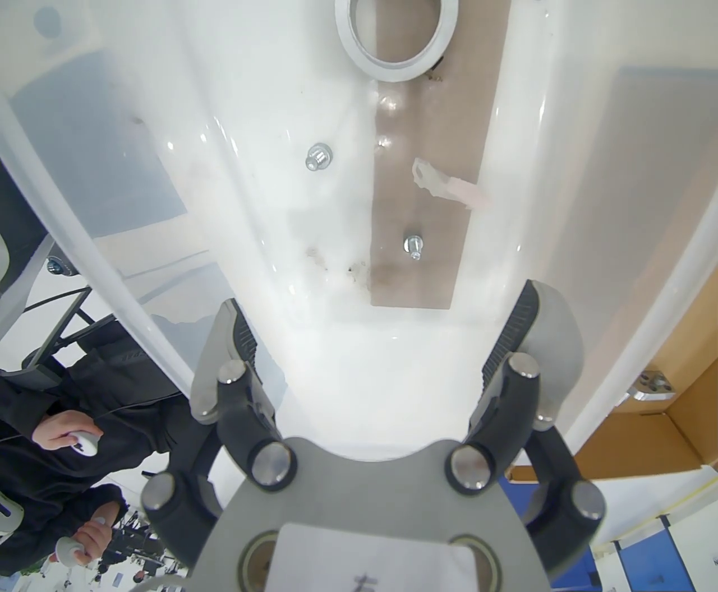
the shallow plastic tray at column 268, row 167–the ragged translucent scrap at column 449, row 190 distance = 11 cm.
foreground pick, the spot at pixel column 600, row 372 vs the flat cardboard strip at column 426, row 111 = The spot at pixel column 600, row 372.
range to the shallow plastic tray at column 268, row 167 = 15 cm.
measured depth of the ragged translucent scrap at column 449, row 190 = 16 cm.
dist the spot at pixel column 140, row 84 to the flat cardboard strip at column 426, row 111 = 15 cm.
